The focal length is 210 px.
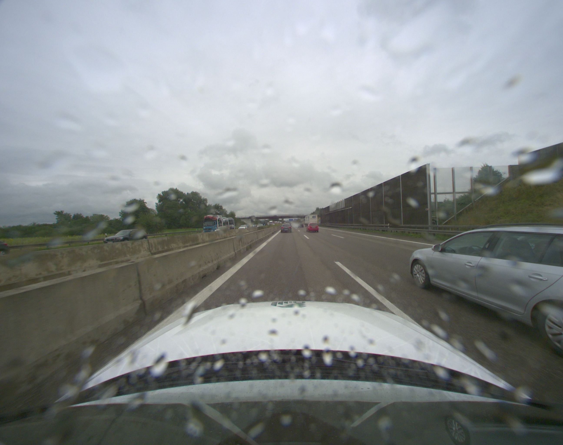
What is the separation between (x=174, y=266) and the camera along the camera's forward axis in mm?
4589

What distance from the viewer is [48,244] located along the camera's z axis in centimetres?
2012

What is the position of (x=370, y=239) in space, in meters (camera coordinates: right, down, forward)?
(7.02, 1.53, 17.45)

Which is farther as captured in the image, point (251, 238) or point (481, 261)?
point (251, 238)

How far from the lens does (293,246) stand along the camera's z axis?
546 inches

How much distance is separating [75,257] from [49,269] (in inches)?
30.5

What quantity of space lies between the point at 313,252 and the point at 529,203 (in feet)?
66.2

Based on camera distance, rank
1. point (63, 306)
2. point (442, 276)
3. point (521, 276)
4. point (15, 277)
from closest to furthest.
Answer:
point (63, 306) < point (521, 276) < point (442, 276) < point (15, 277)

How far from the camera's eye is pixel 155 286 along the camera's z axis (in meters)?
3.92

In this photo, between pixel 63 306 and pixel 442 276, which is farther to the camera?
pixel 442 276

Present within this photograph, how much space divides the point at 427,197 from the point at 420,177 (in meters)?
2.45

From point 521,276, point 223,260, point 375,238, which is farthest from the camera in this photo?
point 375,238

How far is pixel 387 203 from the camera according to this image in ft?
98.2

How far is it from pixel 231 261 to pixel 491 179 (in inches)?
1425

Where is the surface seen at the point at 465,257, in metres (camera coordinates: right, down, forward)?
(3.11, 0.61, 3.64)

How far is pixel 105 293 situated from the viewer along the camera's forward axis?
2.89 meters

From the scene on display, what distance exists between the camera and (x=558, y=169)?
18.4 m

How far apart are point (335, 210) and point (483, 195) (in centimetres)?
4208

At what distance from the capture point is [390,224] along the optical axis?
27.0m

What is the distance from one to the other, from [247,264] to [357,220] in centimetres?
3888

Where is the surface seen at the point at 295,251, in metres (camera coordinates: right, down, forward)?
(0.53, 1.58, 11.32)

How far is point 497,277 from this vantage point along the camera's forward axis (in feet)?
9.95

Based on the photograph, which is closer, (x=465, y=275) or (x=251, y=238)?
(x=465, y=275)
